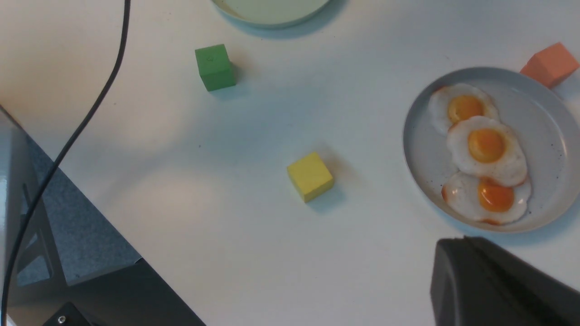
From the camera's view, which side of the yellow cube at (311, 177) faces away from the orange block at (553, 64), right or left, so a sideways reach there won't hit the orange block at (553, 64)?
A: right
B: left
B
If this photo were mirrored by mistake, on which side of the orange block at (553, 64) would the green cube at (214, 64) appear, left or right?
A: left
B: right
B
